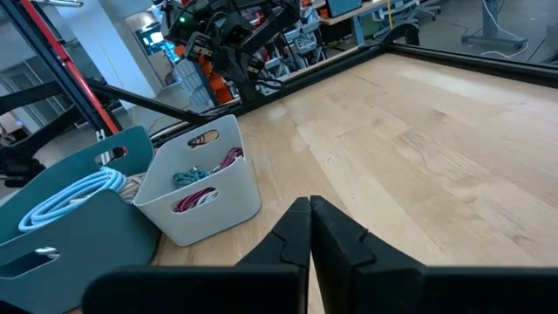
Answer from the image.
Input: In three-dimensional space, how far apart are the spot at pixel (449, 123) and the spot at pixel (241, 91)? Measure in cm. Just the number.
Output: 49.1
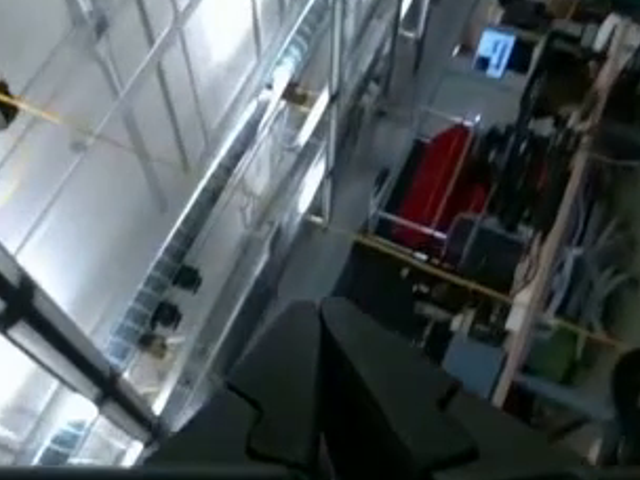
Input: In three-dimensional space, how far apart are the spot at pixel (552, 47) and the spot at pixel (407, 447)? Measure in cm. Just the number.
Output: 453.8
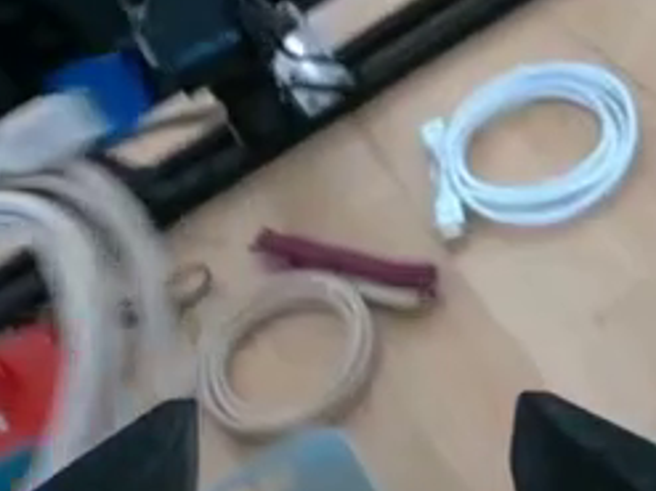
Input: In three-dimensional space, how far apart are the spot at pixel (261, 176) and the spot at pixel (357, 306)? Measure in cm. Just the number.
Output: 21.4
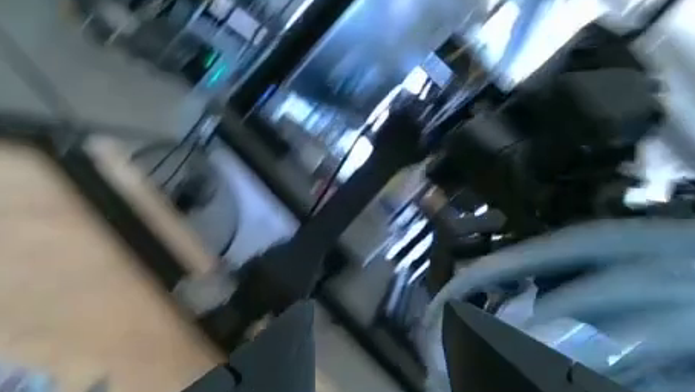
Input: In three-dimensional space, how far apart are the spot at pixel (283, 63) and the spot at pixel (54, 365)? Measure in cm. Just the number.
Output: 68.8
